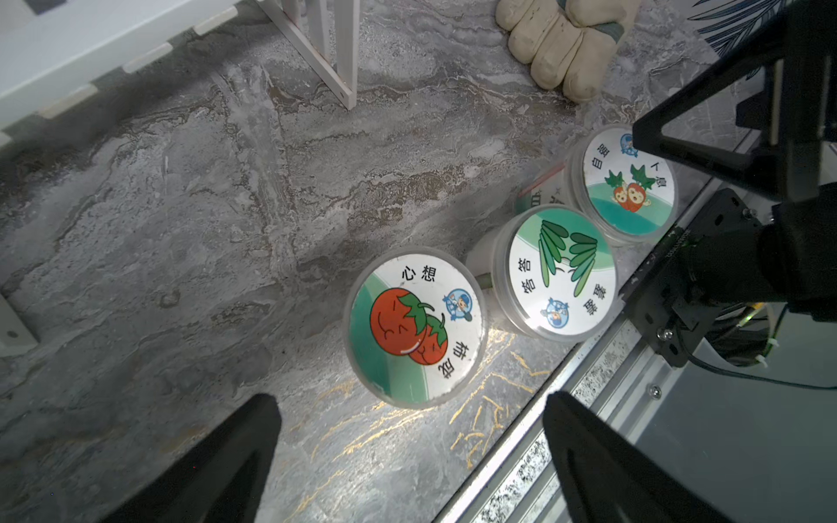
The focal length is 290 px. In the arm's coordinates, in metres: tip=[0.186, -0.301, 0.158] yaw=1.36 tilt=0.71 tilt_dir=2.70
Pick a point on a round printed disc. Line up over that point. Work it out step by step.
Round printed disc: pixel (416, 325)
Going straight down, the gripper lands at: (389, 374)
Gap right in the image ≈ 0.014 m
Gap up in the image ≈ 0.024 m
Image right, in the arm's axes = (cos(yaw), sin(yaw)) = (cos(1.36), sin(1.36)) = (0.209, 0.978)
Image up, in the arm's axes = (-sin(yaw), cos(yaw)) = (-0.978, 0.209)
Move = gap right · image right + gap up · image up = 0.014 · (0.209, 0.978) + 0.024 · (-0.978, 0.209) = (-0.021, 0.019) m
Goal = tip + move = (0.186, -0.301) + (-0.021, 0.019) = (0.165, -0.282) m
Length of the move = √((-0.021)² + 0.019²) = 0.028 m
Lined up before the move (within 0.02 m)? 0.028 ≥ 0.02, so no
